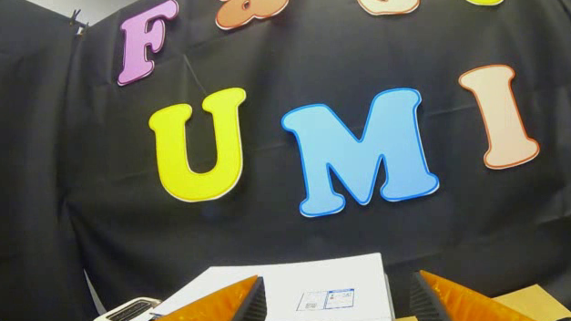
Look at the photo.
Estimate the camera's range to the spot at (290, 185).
The spot at (290, 185) appears at a camera distance of 0.694 m.
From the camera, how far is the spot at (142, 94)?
The distance from the camera to the spot at (142, 94) is 0.789 m.
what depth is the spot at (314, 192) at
Seen from the camera, the spot at (314, 192) lies at a depth of 0.679 m.
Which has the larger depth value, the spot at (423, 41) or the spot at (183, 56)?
Given the spot at (423, 41) and the spot at (183, 56), the farther one from the lens is the spot at (183, 56).
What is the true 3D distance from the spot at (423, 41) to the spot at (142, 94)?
The spot at (423, 41) and the spot at (142, 94) are 0.811 m apart.
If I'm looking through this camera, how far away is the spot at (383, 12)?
The distance from the camera to the spot at (383, 12) is 0.653 m.
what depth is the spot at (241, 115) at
Seen from the camera, the spot at (241, 115) lies at a depth of 0.721 m.
